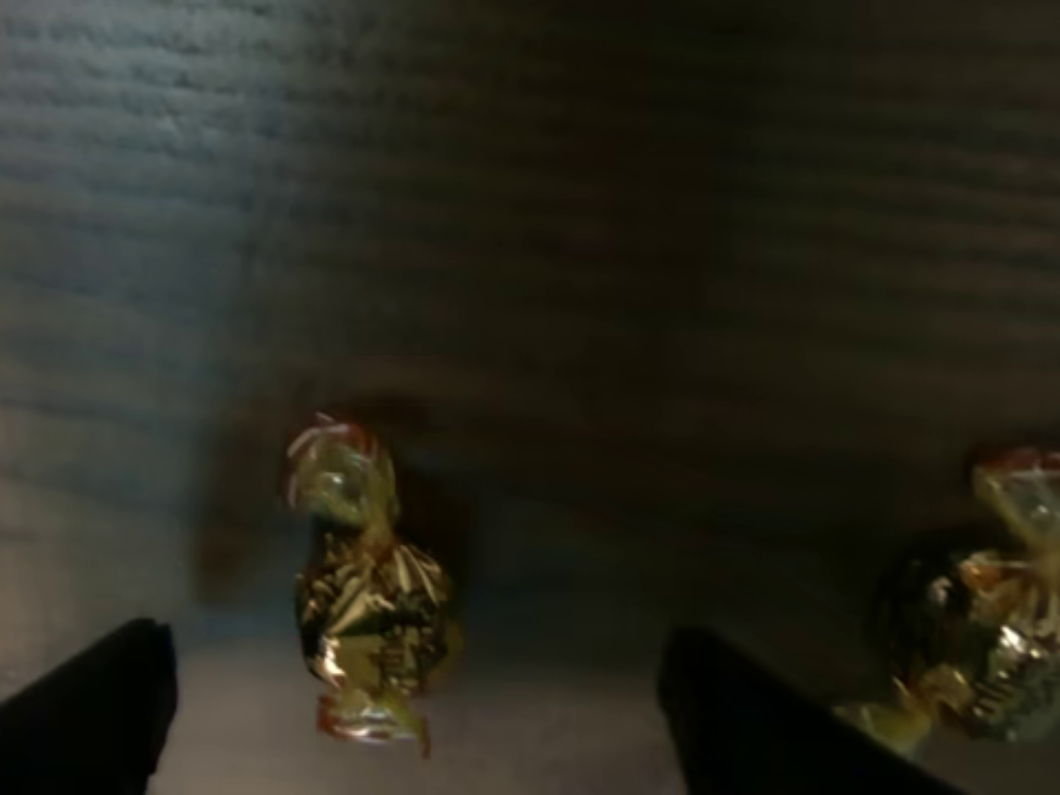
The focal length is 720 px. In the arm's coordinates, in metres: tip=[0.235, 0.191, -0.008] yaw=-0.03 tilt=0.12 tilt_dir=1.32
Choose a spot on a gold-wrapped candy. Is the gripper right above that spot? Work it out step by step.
Gold-wrapped candy: pixel (369, 601)
Spot straight below the gripper: (434, 619)
Gap right in the image ≈ -0.008 m
Gap up in the image ≈ 0.006 m
Image right, in the arm's axes = (cos(yaw), sin(yaw)) = (cos(-0.03), sin(-0.03)) = (1.000, -0.030)
Image up, in the arm's axes = (-sin(yaw), cos(yaw)) = (0.030, 1.000)
Move = gap right · image right + gap up · image up = -0.008 · (1.000, -0.030) + 0.006 · (0.030, 1.000) = (-0.008, 0.006) m
Goal = tip + move = (0.235, 0.191) + (-0.008, 0.006) = (0.227, 0.197) m
Distance to move = √((-0.008)² + 0.006²) = 0.010 m
Lined up (within 0.02 m)? 0.010 < 0.02, so yes
